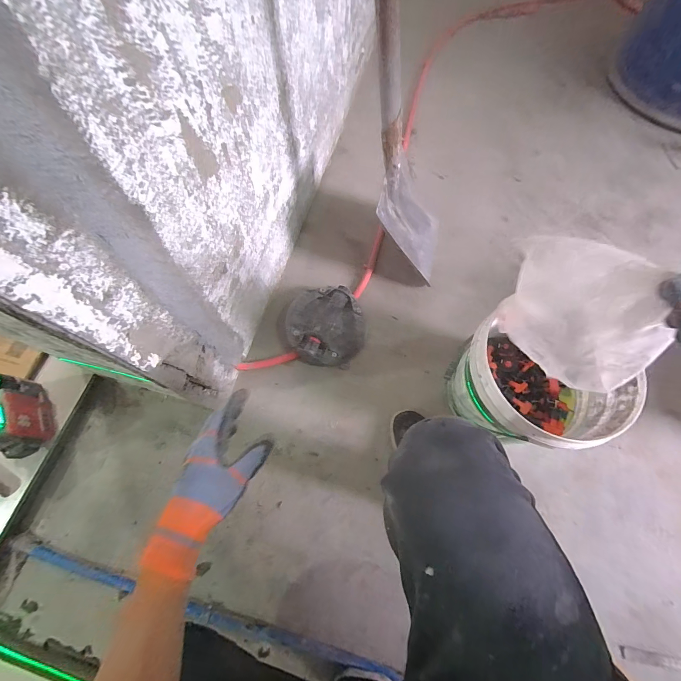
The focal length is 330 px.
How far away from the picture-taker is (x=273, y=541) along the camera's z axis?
619 mm

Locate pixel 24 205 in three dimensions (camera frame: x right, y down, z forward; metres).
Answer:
(-0.236, -0.101, 0.246)

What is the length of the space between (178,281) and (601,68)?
1.517m

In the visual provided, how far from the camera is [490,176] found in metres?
0.945

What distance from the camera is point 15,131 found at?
229mm

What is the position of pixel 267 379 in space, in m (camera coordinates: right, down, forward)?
(-0.165, 0.089, 0.744)

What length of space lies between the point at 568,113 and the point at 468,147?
34.7 centimetres

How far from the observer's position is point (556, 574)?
0.244 m

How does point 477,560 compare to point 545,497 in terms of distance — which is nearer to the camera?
point 477,560

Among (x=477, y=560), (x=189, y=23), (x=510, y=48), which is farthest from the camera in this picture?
(x=510, y=48)

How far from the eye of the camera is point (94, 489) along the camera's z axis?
0.634m

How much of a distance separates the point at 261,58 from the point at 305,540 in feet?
2.647

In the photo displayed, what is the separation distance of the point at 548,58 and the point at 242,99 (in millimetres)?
1238

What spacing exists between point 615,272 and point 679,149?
102.3cm

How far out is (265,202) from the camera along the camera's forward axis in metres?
0.646

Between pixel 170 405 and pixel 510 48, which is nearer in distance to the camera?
pixel 170 405

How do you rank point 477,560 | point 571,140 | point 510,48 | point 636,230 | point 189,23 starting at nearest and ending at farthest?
point 477,560 < point 189,23 < point 636,230 < point 571,140 < point 510,48

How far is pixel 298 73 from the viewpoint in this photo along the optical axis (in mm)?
629

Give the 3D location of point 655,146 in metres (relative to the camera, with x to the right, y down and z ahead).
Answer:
(0.930, -0.573, 0.974)

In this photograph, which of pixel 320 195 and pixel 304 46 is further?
pixel 320 195

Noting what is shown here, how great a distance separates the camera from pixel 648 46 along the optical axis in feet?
3.042

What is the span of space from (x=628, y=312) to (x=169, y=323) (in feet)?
1.831

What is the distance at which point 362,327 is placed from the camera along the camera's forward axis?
78.1 centimetres
